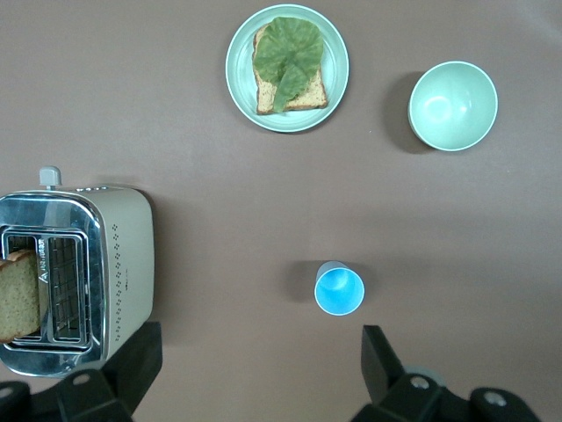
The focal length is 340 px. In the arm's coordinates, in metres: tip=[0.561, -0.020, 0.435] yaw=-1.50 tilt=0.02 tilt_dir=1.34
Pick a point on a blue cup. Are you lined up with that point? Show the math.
Blue cup: pixel (340, 289)
Going straight down, the gripper lands at: (282, 229)
Gap right in the image ≈ 0.098 m
Gap up in the image ≈ -0.104 m
Image right, in the arm's axes = (cos(yaw), sin(yaw)) = (cos(-1.50), sin(-1.50)) = (0.071, -0.997)
Image up, in the arm's axes = (-sin(yaw), cos(yaw)) = (0.997, 0.071)
Move = gap right × image right + gap up × image up = 0.098 × (0.071, -0.997) + (-0.104) × (0.997, 0.071) = (-0.097, -0.105) m
Target = tip + move = (0.561, -0.020) + (-0.097, -0.105) = (0.464, -0.125) m
Length of the move = √((-0.097)² + (-0.105)²) = 0.143 m
Lined up (within 0.02 m)? 0.143 ≥ 0.02, so no
